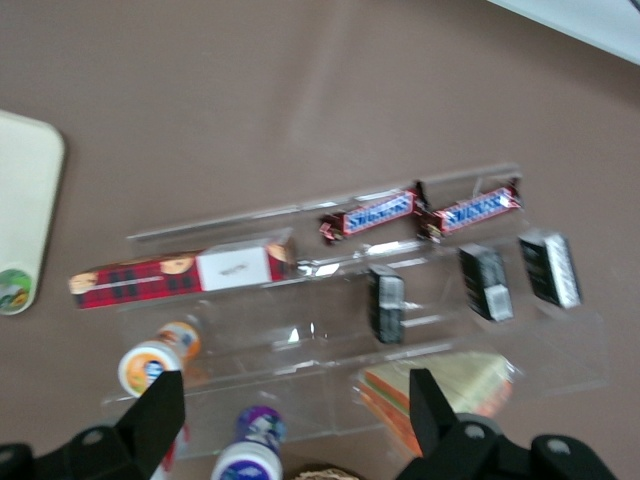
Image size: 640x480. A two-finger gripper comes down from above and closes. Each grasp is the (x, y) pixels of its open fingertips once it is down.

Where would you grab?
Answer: [[359, 303], [407, 301]]

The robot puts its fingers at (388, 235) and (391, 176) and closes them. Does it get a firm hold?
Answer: Yes

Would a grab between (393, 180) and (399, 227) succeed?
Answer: Yes

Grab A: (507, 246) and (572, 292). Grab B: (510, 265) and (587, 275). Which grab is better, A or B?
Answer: B

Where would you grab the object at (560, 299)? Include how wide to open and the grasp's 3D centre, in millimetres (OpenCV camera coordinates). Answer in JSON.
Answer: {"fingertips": [[517, 281], [580, 258]], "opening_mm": 72, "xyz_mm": [241, 31, 412]}

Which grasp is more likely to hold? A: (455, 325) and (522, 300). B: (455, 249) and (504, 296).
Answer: A

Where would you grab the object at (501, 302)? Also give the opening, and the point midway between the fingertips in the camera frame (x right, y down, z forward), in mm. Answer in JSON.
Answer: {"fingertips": [[451, 304], [511, 257]], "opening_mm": 82, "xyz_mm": [171, 44, 418]}

